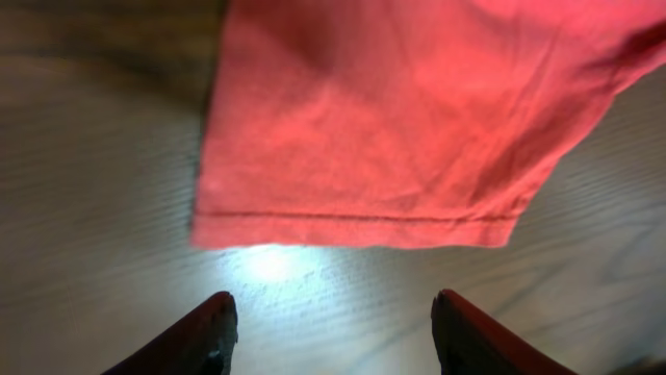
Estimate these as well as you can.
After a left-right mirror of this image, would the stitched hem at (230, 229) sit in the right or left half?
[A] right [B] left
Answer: [A] right
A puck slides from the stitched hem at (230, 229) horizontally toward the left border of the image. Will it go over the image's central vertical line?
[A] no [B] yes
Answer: [A] no
